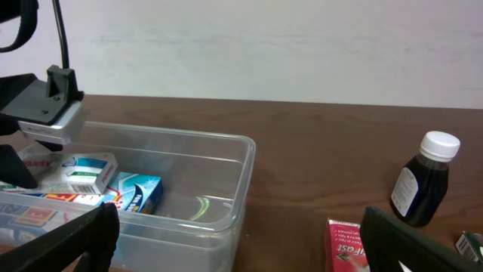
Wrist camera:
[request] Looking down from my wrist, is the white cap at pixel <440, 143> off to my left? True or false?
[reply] False.
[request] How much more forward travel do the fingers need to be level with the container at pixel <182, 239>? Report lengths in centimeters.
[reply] 6.8 centimeters.
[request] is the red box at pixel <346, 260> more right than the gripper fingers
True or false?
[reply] True.
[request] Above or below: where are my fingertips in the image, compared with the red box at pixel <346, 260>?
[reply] Above.
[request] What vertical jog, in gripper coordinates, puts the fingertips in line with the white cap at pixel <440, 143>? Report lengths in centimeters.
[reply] Down 3.8 centimeters.
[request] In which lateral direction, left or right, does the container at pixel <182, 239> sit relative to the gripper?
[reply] Left.
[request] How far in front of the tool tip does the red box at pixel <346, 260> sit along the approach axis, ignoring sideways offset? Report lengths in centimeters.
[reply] 8.3 centimeters.
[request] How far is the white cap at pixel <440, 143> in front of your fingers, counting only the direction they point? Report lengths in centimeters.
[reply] 14.8 centimeters.
